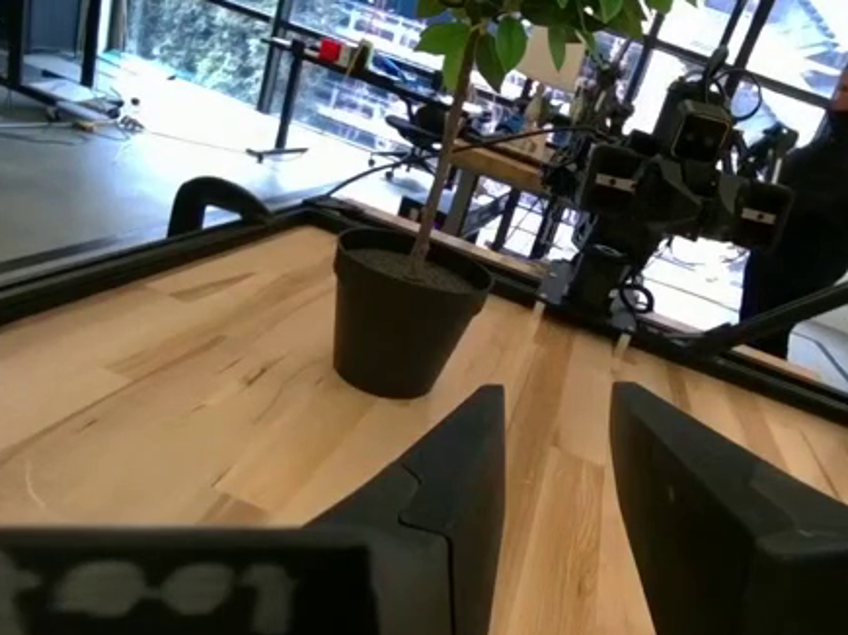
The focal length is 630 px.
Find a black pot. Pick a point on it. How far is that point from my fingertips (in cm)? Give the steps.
Where the fingertips would meet: pixel (565, 412), depth: about 11.0 cm
Black pot: pixel (400, 318), depth: about 43.9 cm
Ahead = object depth - fingertip depth = 43.9 - 11.0 = 32.9 cm
Right of the fingertips: about -8.4 cm
Down from the fingertips: about -0.8 cm
Distance = sqrt(ahead^2 + right^2 + down^2) = sqrt(32.9^2 + (-8.4)^2 + (-0.8)^2) = 34.0 cm
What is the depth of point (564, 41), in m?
0.365
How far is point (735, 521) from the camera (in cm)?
6.3
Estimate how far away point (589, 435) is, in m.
0.524
